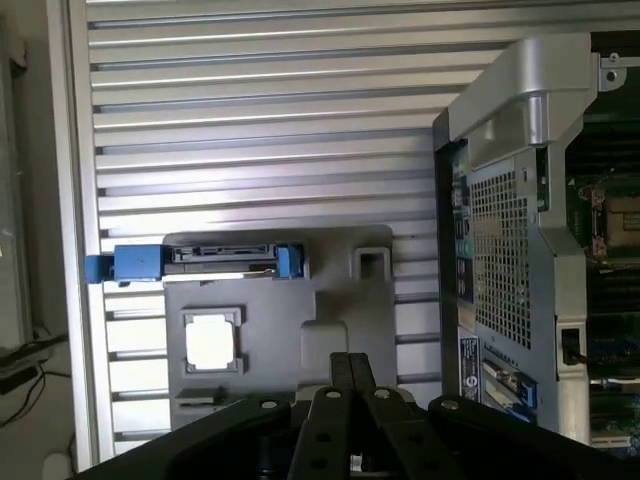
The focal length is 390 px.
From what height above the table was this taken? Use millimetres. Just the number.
374
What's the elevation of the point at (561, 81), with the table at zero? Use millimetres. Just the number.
165
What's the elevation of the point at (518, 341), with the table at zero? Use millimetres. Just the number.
124
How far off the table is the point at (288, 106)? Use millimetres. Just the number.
0
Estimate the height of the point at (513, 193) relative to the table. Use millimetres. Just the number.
127
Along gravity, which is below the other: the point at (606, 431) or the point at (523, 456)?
point at (606, 431)
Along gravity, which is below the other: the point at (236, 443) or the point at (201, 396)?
point at (201, 396)
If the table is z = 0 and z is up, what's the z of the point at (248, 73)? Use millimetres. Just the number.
0
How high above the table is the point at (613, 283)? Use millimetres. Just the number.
19
